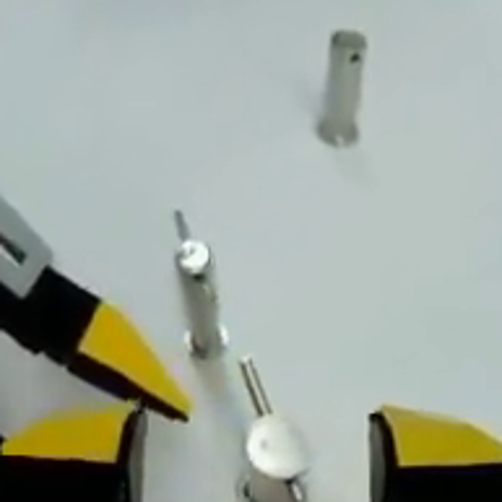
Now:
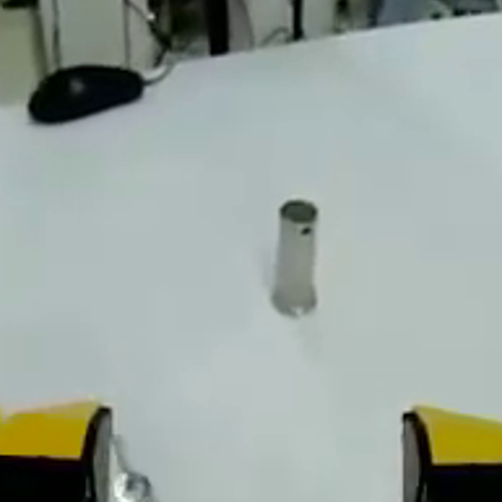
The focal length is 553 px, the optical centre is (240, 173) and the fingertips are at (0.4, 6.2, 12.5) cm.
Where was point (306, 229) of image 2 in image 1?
[355, 57]
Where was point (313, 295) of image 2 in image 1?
[355, 130]
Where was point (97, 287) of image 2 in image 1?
[149, 117]
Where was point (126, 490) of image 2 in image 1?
[189, 253]
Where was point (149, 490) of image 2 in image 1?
[210, 260]
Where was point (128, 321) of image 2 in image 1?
[179, 145]
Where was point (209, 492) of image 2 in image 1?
[257, 296]
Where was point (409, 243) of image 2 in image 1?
[447, 96]
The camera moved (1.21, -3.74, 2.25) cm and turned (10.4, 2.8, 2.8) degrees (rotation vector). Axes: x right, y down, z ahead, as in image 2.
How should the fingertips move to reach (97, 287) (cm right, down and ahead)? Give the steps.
In image 1: (149, 117)
Lens distortion: too large to triangulate
Depth: about 31.3 cm
Right of the camera: about -8.4 cm
Down from the camera: about 6.7 cm
Offset = (right, down, depth) - fingertips = (-8.4, 6.7, 31.3) - (0.4, 6.2, 12.5) = (-8.8, 0.5, 18.8) cm
Between the fingers? no
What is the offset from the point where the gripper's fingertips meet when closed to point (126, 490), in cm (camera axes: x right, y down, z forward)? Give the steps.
In image 1: (189, 253)
Lens distortion: too large to triangulate
Depth: about 15.2 cm
Right of the camera: about -3.6 cm
Down from the camera: about 10.1 cm
Offset = (right, down, depth) - fingertips = (-3.6, 10.1, 15.2) - (0.4, 6.2, 12.5) = (-4.0, 3.9, 2.7) cm
Between the fingers? no
